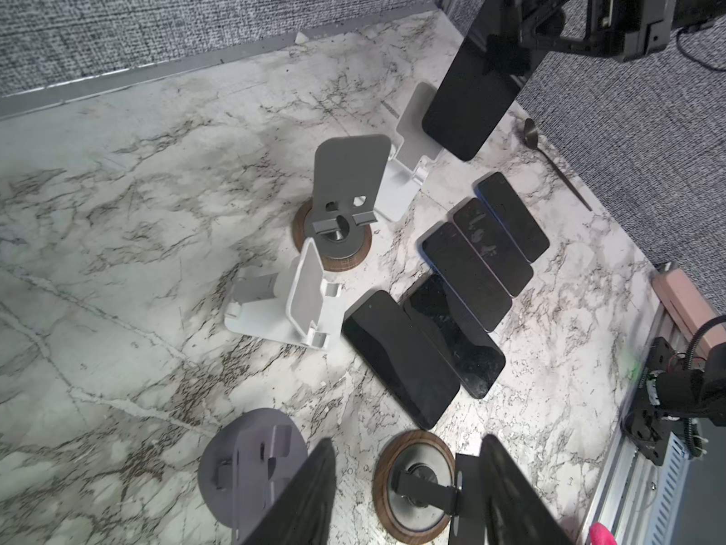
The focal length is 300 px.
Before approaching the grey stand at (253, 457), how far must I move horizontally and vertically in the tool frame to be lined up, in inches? left by 4.0 inches, then down by 4.0 inches
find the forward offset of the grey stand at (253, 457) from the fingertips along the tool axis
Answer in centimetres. 7.1 centimetres
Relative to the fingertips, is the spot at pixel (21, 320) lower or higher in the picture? higher
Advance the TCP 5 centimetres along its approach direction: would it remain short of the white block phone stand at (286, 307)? yes
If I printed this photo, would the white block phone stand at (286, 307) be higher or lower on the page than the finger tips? higher
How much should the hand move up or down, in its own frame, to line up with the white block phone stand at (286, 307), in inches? down by 1.1 inches
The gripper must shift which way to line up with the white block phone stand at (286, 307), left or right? left
